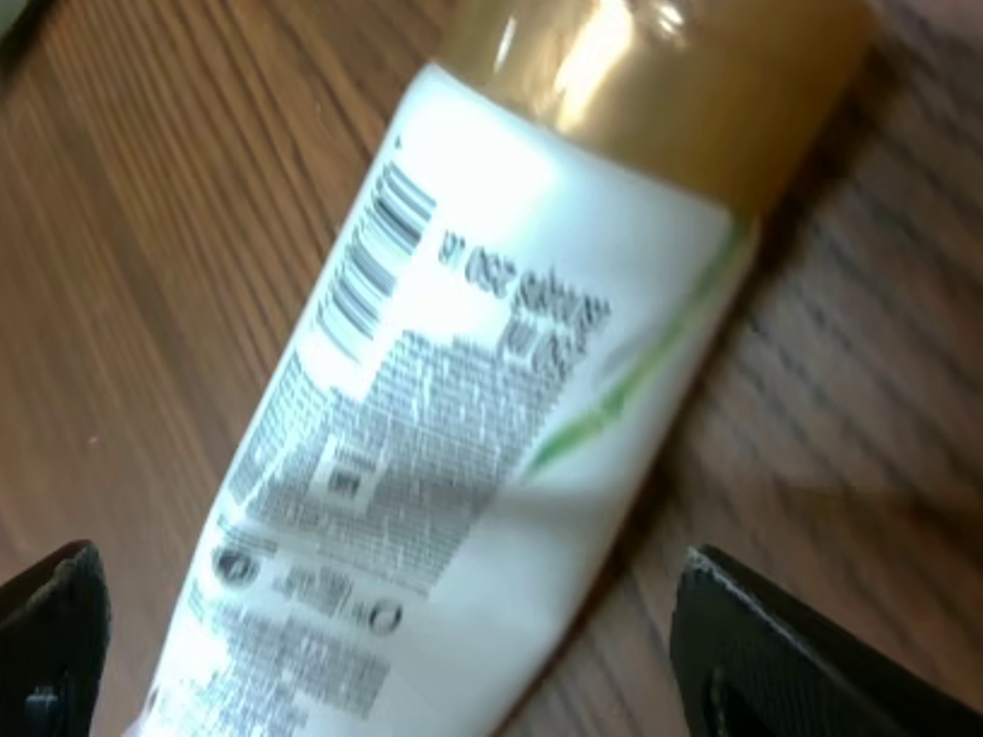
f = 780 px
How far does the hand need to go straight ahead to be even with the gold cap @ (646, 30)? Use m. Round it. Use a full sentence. Along where the gripper points, the separation between its tips and the gold cap @ (646, 30) is 0.02 m.
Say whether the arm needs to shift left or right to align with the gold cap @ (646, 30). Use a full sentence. Relative to my fingers, the gold cap @ (646, 30) is on my right.
